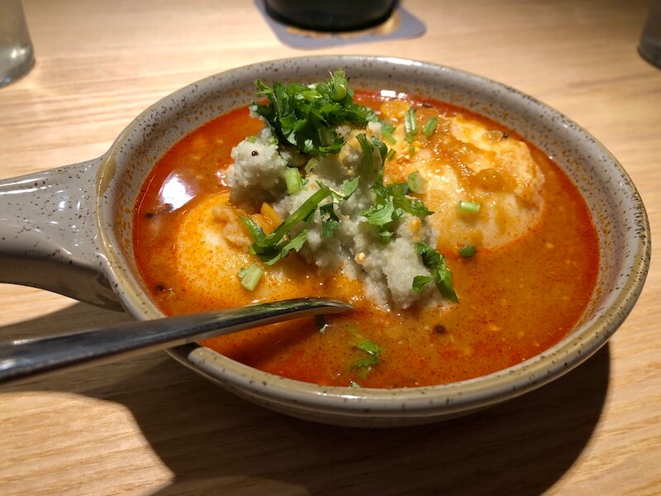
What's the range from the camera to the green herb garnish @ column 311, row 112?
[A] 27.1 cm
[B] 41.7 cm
A
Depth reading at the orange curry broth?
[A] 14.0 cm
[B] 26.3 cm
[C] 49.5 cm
B
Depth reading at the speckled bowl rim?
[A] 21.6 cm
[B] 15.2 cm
A
